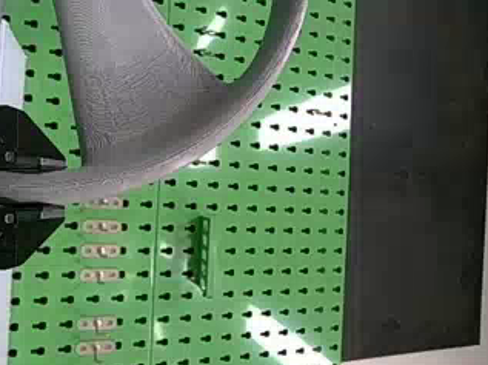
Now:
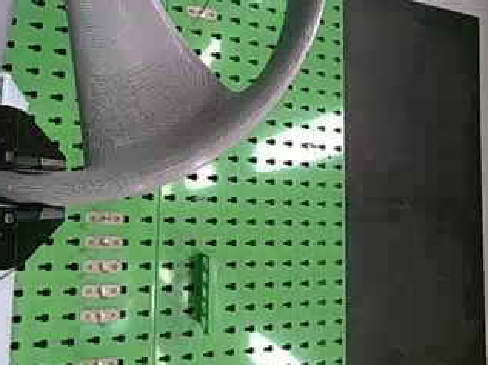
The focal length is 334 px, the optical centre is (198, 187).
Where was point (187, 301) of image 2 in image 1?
[186, 263]
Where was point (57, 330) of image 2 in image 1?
[57, 287]
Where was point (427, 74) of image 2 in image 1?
[440, 43]
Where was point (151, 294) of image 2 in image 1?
[151, 256]
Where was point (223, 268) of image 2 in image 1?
[224, 233]
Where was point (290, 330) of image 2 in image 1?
[288, 296]
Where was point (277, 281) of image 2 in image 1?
[277, 247]
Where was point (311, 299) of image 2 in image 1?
[311, 266]
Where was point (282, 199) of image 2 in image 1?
[285, 165]
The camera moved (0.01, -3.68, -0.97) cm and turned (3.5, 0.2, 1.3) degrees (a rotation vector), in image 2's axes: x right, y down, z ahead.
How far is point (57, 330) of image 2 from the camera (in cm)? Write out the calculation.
Match in image 1: (57, 287)
Lens distortion: small
With the camera's turn undone = (57, 287) rotated by (-3.5, -0.2, -1.3) degrees = (55, 313)
Disparity in y = 313 − 330 = -17 px
Pixels from centre = 313 − 187 = 126 px
Depth = (focal length × move down − pixels from centre × move ahead) / disparity = (334 × (-3.68) − 126 × (-0.97)) / (-17) = (-1229.12 − (-122.22)) / (-17) = -1106.9 / (-17) = 65.1 cm
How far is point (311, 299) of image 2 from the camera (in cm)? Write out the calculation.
Match in image 1: (311, 266)
Lens distortion: small
With the camera's turn undone = (311, 266) rotated by (-3.5, -0.2, -1.3) degrees = (314, 285)
Disparity in y = 285 − 299 = -14 px
Pixels from centre = 285 − 187 = 98 px
Depth = (focal length × move down − pixels from centre × move ahead) / disparity = (334 × (-3.68) − 98 × (-0.97)) / (-14) = (-1229.12 − (-95.06)) / (-14) = -1134.06 / (-14) = 81.0 cm
